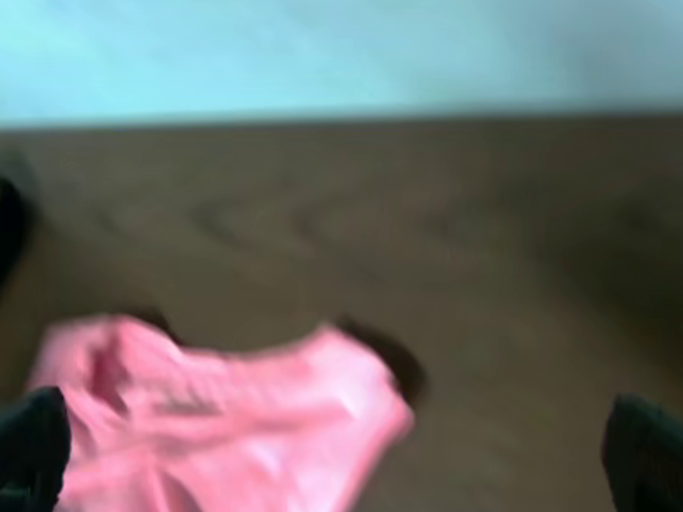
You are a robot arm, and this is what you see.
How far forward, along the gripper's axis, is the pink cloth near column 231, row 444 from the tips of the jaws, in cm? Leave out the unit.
19.6

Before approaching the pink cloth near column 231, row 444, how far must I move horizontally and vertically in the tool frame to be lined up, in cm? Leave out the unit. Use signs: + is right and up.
(-7.0, -20.4)

